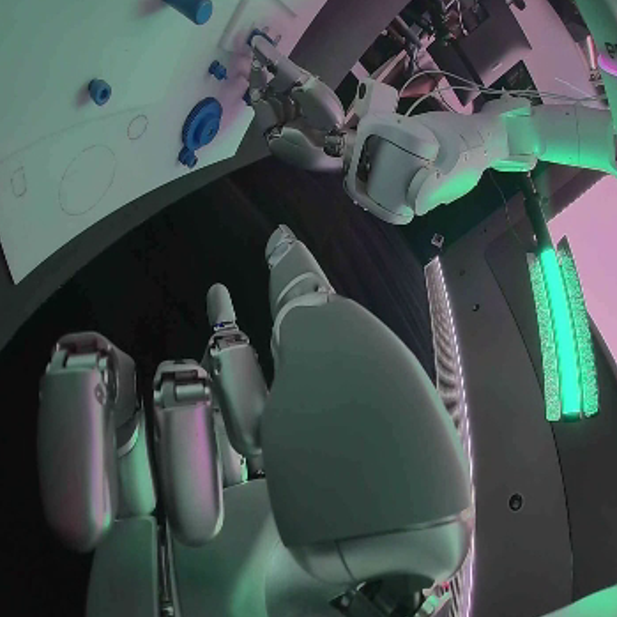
- Not the pixel distance, the real one: how far is point <478, 255> from point <412, 313>? (in feet)
- 4.0 ft
- Depth comparison between point <462, 419> and point <478, 255>: which is farther?
- point <478, 255>
- Would you say point <457, 414> lies more than 7.6 ft from where the camera is? True or false?
- false
- I want to know how far point <474, 320> is from the camera. (in feet)
- 6.0 ft
- From point <457, 414>, how far is point <464, 356>? (in feet)
- 1.5 ft
- Quick one: depth of point <412, 313>? (in feet)
- 6.5 ft
- distance from camera to point <464, 356>? (in feet)
- 5.6 ft
